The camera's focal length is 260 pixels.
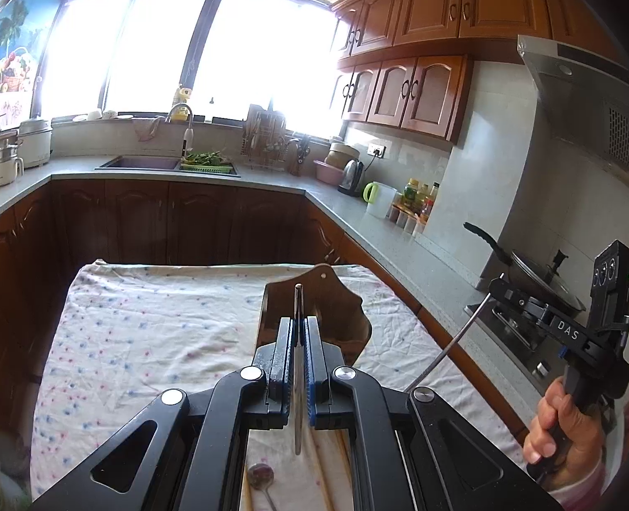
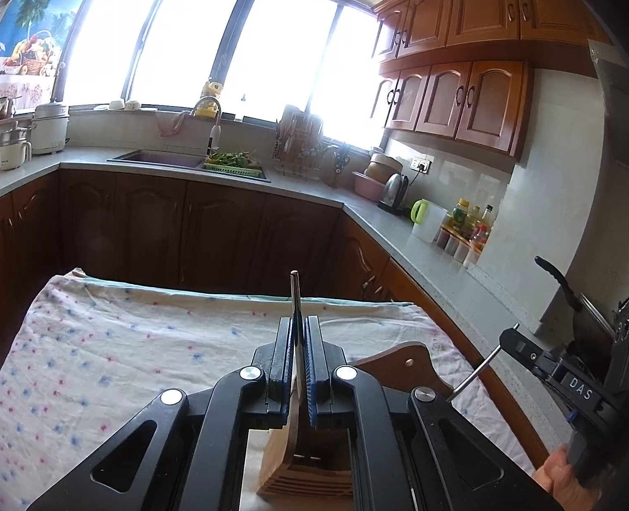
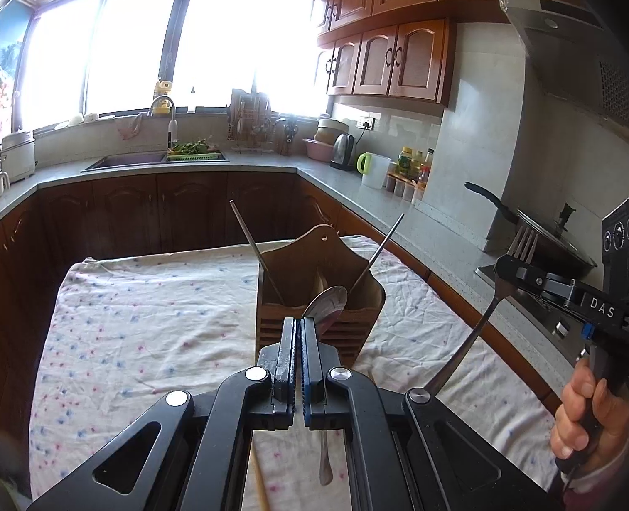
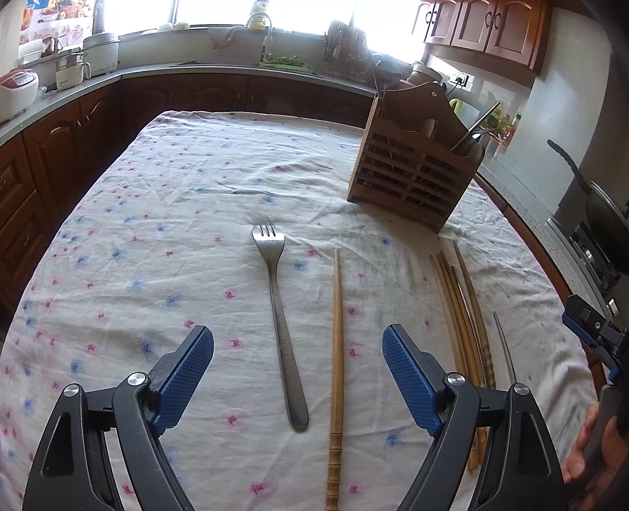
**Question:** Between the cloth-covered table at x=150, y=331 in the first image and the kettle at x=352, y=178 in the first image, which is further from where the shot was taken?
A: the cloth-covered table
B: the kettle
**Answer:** B: the kettle

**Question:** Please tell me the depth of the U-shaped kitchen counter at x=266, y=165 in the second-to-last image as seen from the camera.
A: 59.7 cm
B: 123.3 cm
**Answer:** B: 123.3 cm

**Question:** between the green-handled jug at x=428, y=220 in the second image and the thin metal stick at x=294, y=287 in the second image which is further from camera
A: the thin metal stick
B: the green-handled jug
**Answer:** B: the green-handled jug

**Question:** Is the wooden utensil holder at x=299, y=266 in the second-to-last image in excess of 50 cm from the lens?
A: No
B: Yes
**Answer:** A: No

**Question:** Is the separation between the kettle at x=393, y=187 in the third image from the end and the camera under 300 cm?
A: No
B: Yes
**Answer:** B: Yes

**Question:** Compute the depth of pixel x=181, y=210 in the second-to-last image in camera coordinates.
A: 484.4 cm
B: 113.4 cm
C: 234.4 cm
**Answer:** B: 113.4 cm

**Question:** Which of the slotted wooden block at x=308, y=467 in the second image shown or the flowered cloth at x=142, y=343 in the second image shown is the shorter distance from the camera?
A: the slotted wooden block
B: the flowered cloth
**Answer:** A: the slotted wooden block

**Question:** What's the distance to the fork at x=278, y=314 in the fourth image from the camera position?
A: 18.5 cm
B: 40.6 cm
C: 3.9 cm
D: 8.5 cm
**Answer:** A: 18.5 cm

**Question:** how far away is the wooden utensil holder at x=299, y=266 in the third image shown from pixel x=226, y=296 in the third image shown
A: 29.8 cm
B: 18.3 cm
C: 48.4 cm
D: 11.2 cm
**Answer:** B: 18.3 cm

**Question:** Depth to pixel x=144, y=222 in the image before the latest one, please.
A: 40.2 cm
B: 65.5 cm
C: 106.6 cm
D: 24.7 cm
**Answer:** C: 106.6 cm

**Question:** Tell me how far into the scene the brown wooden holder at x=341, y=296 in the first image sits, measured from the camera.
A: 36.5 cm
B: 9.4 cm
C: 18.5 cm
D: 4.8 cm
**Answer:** A: 36.5 cm

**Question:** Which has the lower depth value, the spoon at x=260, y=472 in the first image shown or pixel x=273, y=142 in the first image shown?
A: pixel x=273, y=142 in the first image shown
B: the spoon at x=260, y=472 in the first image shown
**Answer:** B: the spoon at x=260, y=472 in the first image shown

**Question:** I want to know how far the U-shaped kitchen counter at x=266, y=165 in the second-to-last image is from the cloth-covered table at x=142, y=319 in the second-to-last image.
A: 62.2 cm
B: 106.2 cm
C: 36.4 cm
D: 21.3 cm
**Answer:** B: 106.2 cm

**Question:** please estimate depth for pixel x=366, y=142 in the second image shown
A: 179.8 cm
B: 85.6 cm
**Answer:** A: 179.8 cm

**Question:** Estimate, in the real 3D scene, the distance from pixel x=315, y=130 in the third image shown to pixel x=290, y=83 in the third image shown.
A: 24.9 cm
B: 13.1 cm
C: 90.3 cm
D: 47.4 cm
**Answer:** D: 47.4 cm

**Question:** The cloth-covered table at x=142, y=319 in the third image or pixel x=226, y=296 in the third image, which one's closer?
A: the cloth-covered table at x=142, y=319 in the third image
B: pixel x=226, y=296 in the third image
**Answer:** A: the cloth-covered table at x=142, y=319 in the third image

